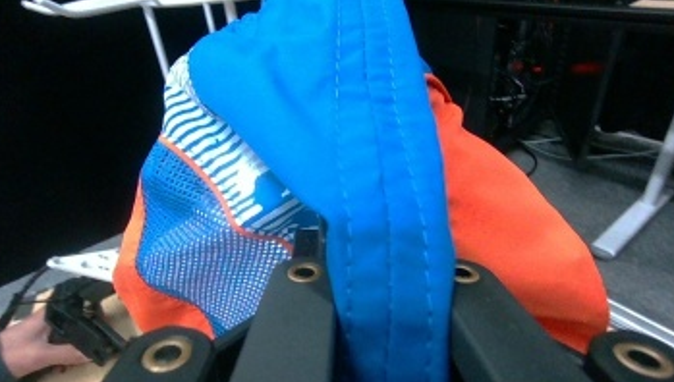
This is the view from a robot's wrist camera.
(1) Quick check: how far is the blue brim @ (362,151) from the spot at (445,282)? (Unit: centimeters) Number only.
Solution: 2.7
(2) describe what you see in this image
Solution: A gripper's black jaws are around a blue and orange fabric item with a mesh panel and white-and-blue patterned section, with a hand at the lower left and a dark room with grey flooring behind.
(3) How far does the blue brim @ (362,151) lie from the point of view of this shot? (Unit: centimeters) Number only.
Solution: 7.8
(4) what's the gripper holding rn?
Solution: a blue and orange fabric item
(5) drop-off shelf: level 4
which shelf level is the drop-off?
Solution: level 4
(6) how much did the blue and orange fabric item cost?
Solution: Can't tell its price from the photo.
